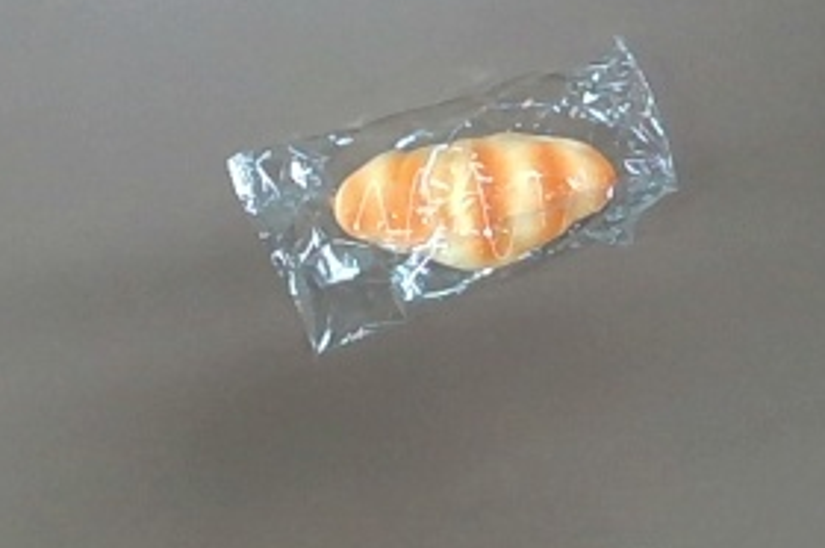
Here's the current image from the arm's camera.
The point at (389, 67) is 0.0 cm above the work surface.
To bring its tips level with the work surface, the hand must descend 39.4 cm.
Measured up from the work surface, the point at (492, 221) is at 2.1 cm.
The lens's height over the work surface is 55.0 cm.
